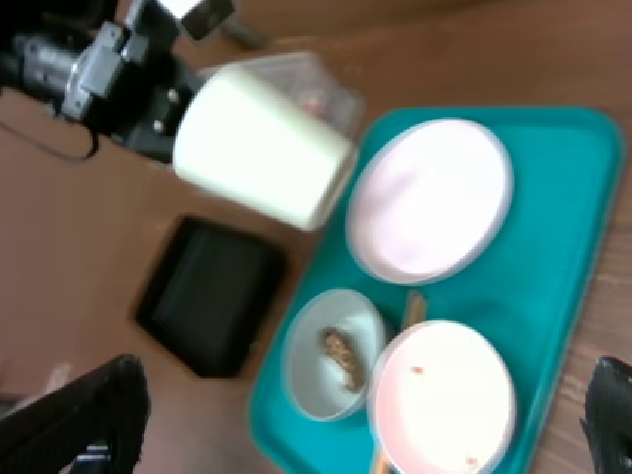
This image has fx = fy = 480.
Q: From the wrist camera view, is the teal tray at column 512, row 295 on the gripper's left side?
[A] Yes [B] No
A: B
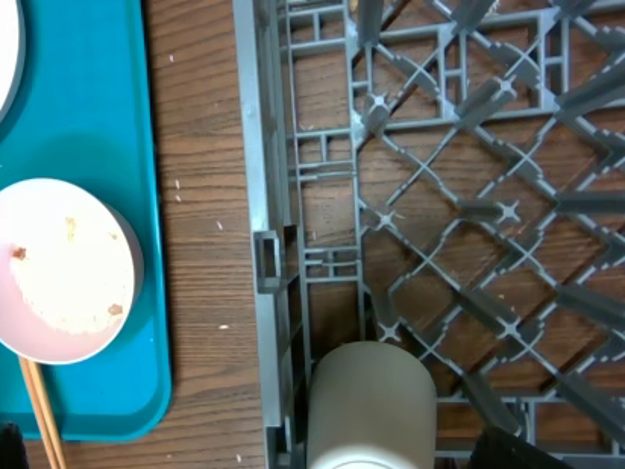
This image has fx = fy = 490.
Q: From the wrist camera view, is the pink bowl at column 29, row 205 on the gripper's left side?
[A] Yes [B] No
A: A
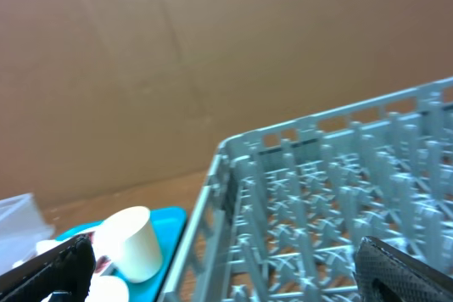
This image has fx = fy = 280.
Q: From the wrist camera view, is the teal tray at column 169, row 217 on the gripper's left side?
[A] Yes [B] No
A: A
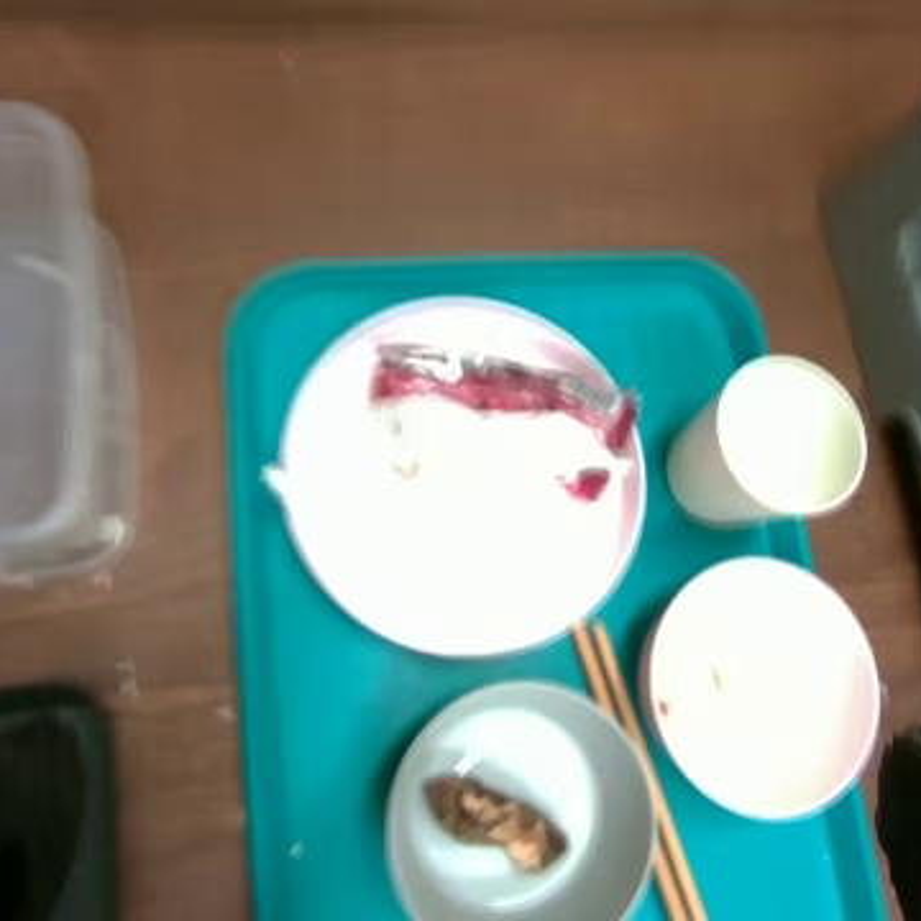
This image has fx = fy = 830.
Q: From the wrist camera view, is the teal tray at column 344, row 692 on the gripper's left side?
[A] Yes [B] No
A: A
